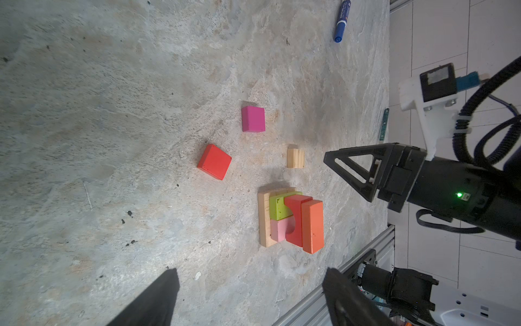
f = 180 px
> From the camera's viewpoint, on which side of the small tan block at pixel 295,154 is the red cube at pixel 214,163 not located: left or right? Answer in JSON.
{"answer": "right"}
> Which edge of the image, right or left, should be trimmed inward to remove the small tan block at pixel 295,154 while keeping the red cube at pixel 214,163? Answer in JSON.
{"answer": "right"}
